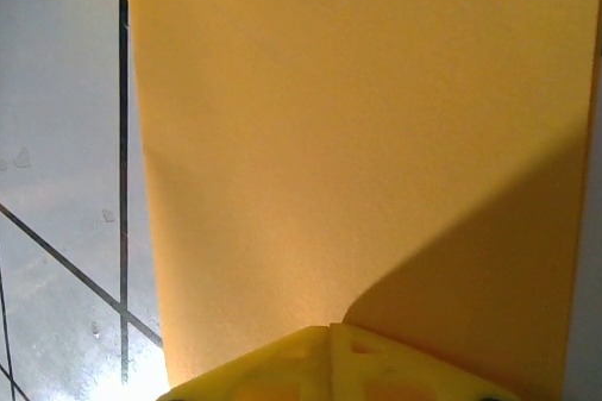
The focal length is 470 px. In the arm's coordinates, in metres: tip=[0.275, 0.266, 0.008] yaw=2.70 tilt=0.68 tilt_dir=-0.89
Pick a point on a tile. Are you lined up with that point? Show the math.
Tile: pixel (44, 14)
Going straight down, the gripper lands at: (335, 347)
Gap right in the picture ≈ -0.102 m
Gap up in the picture ≈ 0.075 m
Picture right, in the arm's axes = (cos(yaw), sin(yaw)) = (cos(2.70), sin(2.70)) = (-0.904, 0.427)
Picture up, in the arm's axes = (-sin(yaw), cos(yaw)) = (-0.427, -0.904)
Move = gap right × picture right + gap up × picture up = -0.102 × (-0.904, 0.427) + 0.075 × (-0.427, -0.904) = (0.060, -0.111) m
Goal = tip + move = (0.275, 0.266) + (0.060, -0.111) = (0.335, 0.155) m
Distance to move = √(0.060² + (-0.111)²) = 0.126 m
Lined up (within 0.02 m)? 0.126 ≥ 0.02, so no
